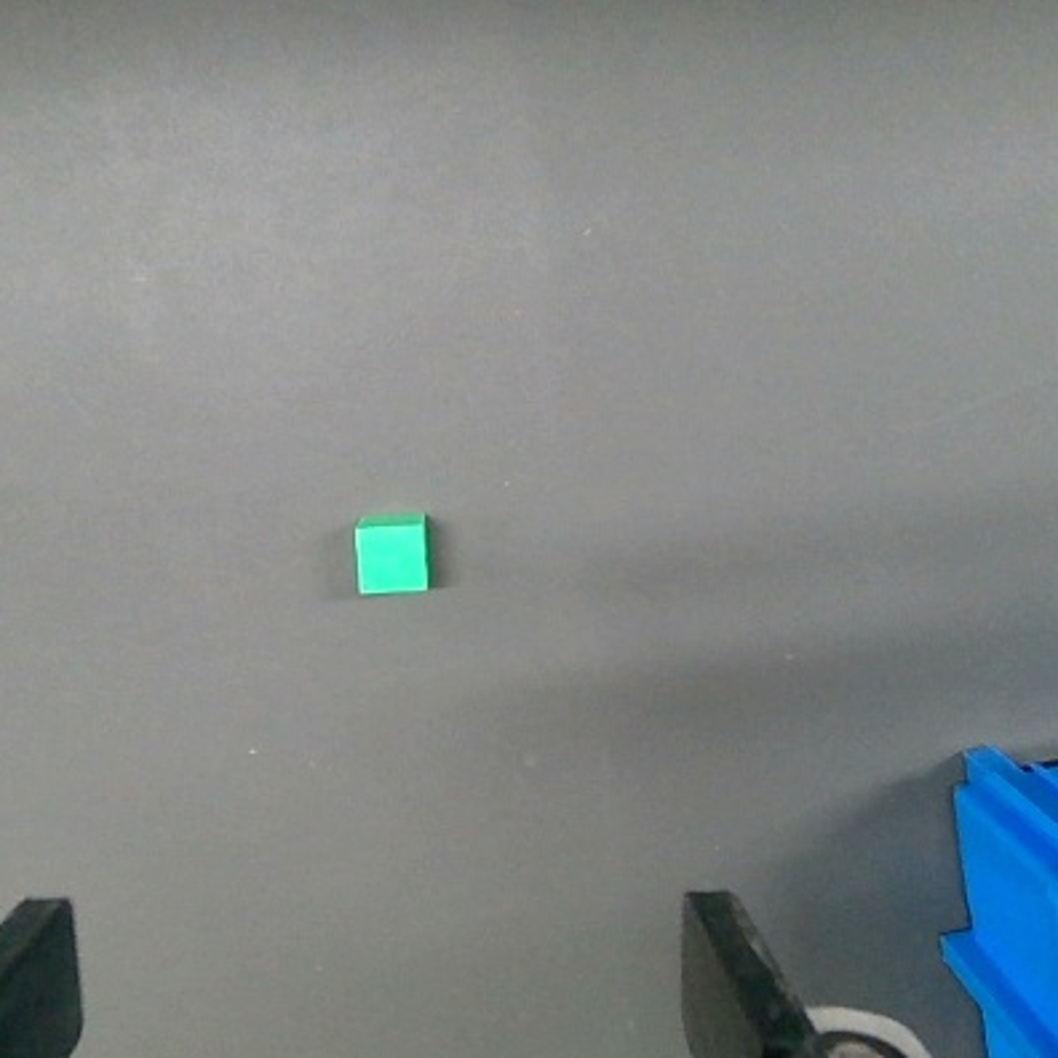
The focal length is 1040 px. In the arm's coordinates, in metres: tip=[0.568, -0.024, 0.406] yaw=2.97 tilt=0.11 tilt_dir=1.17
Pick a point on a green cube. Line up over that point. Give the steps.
Green cube: at (391, 541)
Spot straight below the gripper: (447, 543)
Offset right in the image ~ -0.028 m
Offset up in the image ~ 0.006 m
Image right, in the arm's axes = (cos(yaw), sin(yaw)) = (cos(2.97), sin(2.97)) = (-0.985, 0.171)
Image up, in the arm's axes = (-sin(yaw), cos(yaw)) = (-0.171, -0.985)
Move = offset right * image right + offset up * image up = -0.028 * (-0.985, 0.171) + 0.006 * (-0.171, -0.985) = (0.027, -0.011) m
Target = tip + move = (0.568, -0.024) + (0.027, -0.011) = (0.595, -0.035) m
Distance to move = sqrt(0.027**2 + (-0.011)**2) = 0.029 m
Lined up before moving (within 0.02 m)? 0.029 >= 0.02, so no
